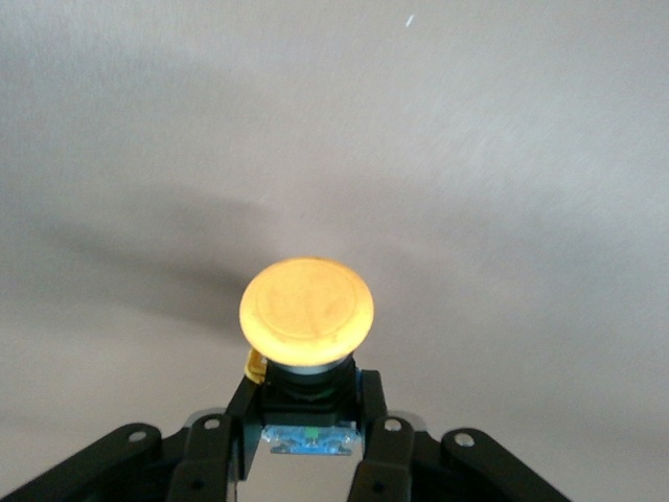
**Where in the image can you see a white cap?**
white cap not found

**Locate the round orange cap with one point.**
307,312

